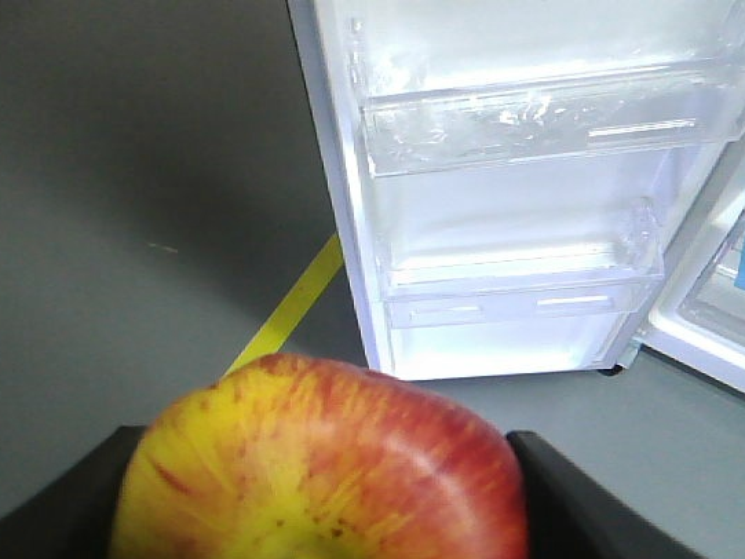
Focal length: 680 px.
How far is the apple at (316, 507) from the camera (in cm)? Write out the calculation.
True size ≈ 5.9 cm
Edges: (117, 507), (523, 507)
Size in pixels = 523 − 117 = 406 px
Distance = focal length × true size ÷ size in pixels = 680 × 5.9 ÷ 406 = 9.9 cm
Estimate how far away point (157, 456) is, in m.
0.10
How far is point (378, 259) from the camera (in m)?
0.73
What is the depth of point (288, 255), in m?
1.33
